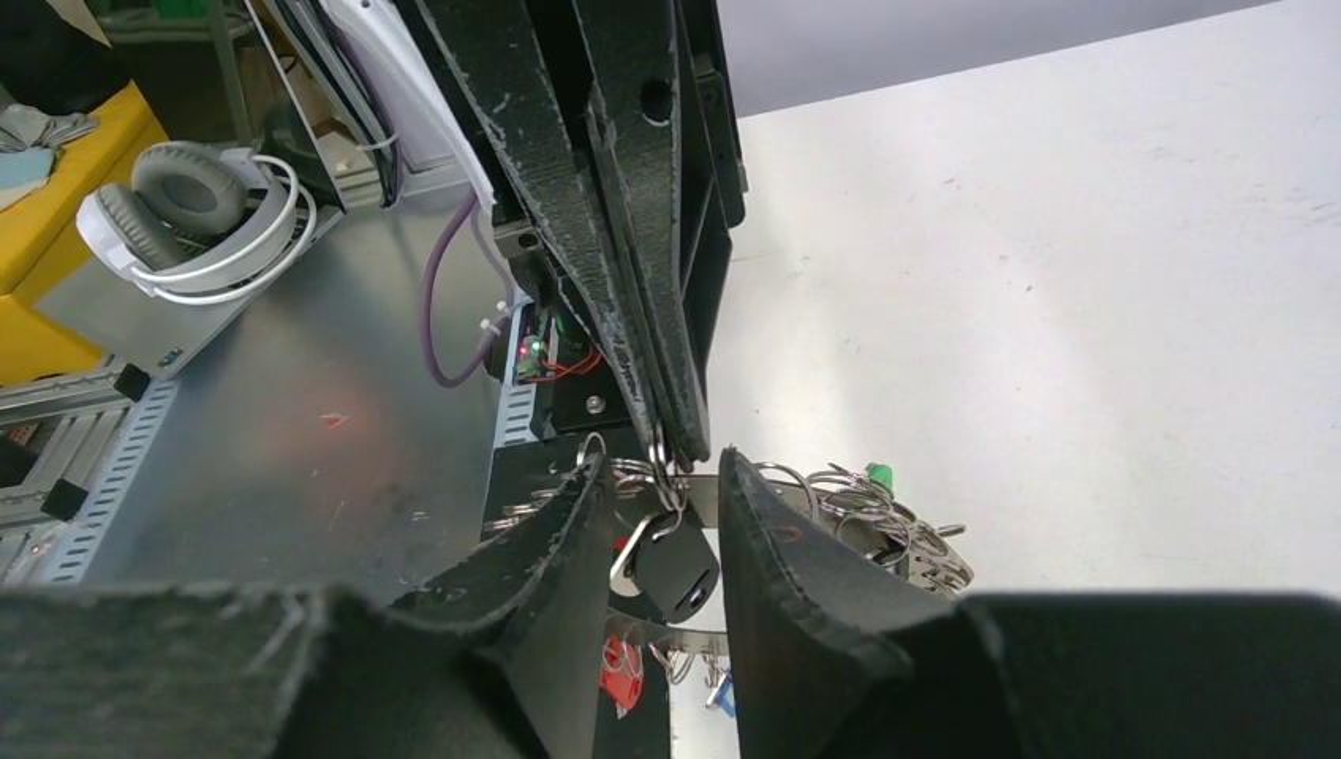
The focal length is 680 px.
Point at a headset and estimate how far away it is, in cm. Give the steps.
Position in the image: (146, 225)
Opposite edges: (128, 279), (279, 159)
Apparent size = √((279 − 128)² + (279 − 159)²) = 193 px
Real size ≈ 18.2 cm
Depth = focal length × real size ÷ apparent size = 680 × 18.2 ÷ 193 = 64.1 cm
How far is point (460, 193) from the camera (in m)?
0.717
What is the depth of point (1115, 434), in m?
0.405
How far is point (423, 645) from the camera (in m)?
0.042
